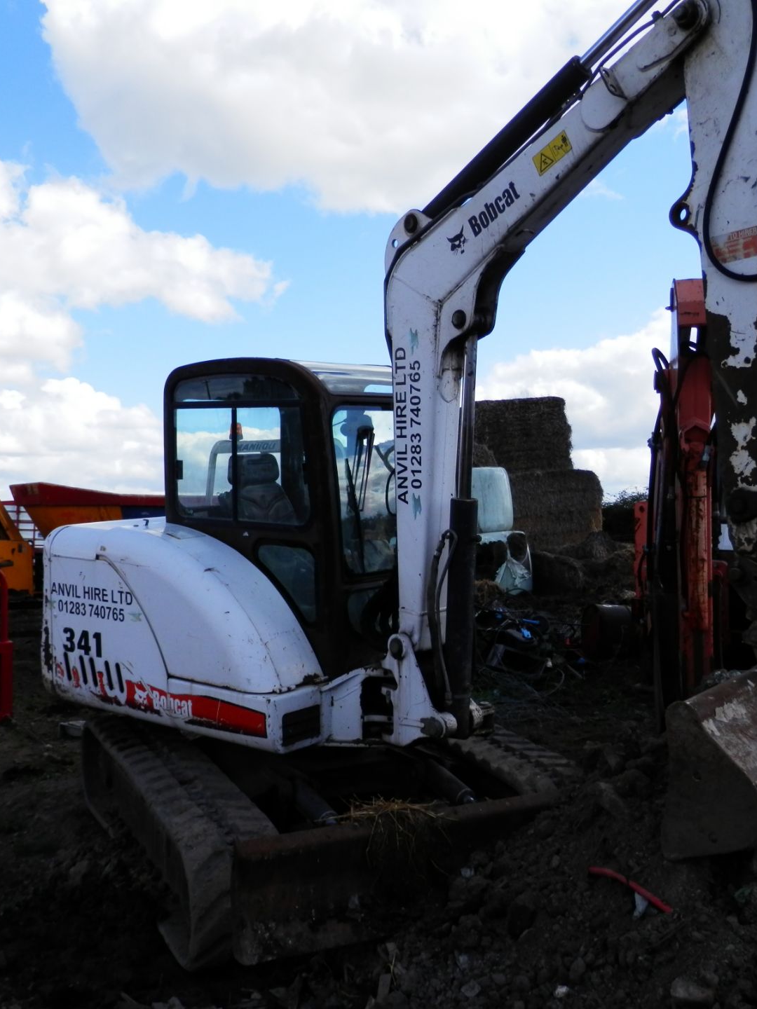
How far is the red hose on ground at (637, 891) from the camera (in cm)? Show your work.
Edges: (589, 867), (673, 910)
Real size ~ 30.0 cm
Size in pixels = sqrt((673 - 589)**2 + (910 - 867)**2) = 94 px
Focal length ~ 1100 px
Distance from the camera = focal length * real size / size in pixels = 1100 * 30.0 / 94 = 351.1 cm
